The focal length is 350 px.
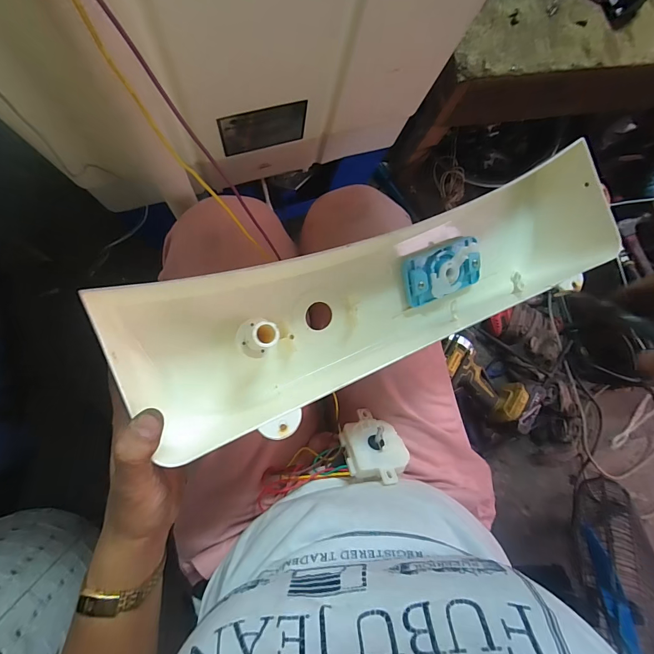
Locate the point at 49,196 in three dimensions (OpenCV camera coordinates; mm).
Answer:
(-531, -249, 666)

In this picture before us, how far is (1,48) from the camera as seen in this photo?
0.21 meters

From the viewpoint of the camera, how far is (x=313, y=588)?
0.21 meters

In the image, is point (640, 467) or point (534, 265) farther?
point (640, 467)

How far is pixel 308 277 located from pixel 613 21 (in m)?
0.61

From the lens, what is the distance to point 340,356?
34.2 cm

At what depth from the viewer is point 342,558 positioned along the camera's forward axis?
10.27 inches

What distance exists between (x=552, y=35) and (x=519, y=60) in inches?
2.46

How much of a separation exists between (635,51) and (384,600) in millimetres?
739

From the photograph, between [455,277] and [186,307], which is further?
[455,277]

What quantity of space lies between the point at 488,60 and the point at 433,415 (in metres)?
0.46

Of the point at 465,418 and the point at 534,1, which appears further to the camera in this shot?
the point at 465,418

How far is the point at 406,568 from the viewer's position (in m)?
0.22

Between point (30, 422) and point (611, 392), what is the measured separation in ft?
4.05

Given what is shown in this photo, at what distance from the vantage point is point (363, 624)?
19.0 cm

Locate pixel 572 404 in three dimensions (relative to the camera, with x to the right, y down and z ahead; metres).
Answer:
(0.507, 0.160, 0.733)

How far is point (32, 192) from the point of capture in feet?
2.14

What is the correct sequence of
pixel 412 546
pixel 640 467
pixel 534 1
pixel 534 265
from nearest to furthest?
1. pixel 412 546
2. pixel 534 265
3. pixel 534 1
4. pixel 640 467

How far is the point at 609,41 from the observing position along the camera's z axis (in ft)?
1.61

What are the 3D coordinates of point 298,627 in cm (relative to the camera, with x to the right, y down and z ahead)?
(-1.5, 16.2, 19.1)

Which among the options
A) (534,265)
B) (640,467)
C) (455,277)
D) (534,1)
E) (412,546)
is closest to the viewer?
(412,546)

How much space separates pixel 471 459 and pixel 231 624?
1.021 feet

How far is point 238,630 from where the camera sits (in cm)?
19.2
